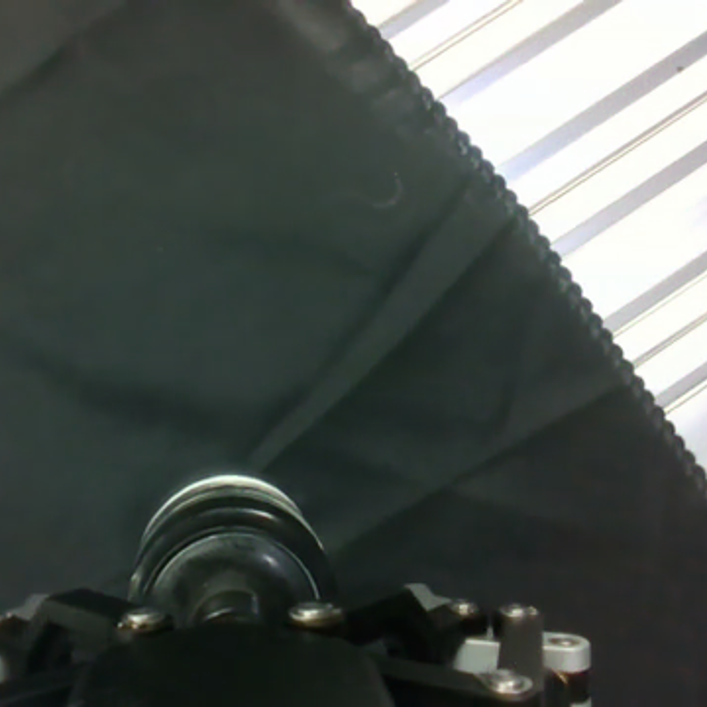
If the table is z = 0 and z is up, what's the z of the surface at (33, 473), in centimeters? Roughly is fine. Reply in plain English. The surface at (33, 473) is 0cm above the table.
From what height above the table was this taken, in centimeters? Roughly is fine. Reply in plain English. The lens's height over the table is 37cm.
